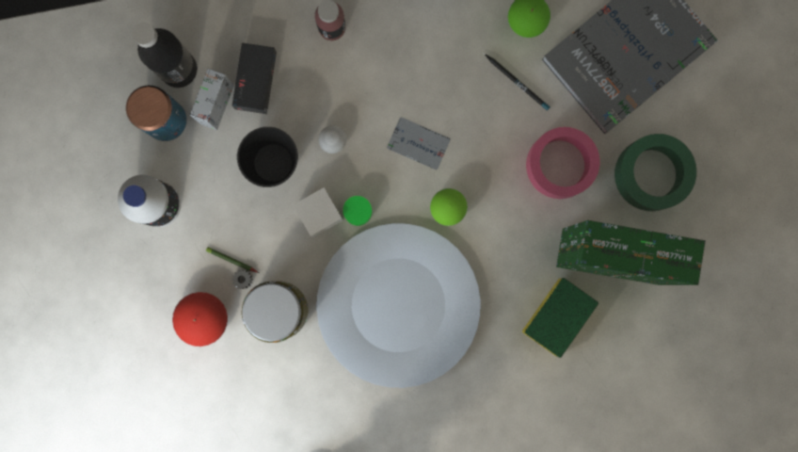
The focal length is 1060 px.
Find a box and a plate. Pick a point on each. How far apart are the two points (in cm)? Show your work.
Box: at (212, 99), depth ≈ 154.8 cm
Plate: at (398, 305), depth ≈ 162.0 cm
Offset across the image ≈ 41.1 cm
Depth offset = 162.0 - 154.8 = 7.2 cm
Straight-line distance = √(offset across the image² + depth offset²) = √(41.1² + 7.2²) = 41.7 cm
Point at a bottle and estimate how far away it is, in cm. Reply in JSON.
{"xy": [330, 20], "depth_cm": 154.8}
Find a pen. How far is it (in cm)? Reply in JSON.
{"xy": [518, 82], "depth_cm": 163.6}
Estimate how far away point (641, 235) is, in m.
1.419
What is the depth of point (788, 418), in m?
1.619
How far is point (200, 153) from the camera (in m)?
1.634
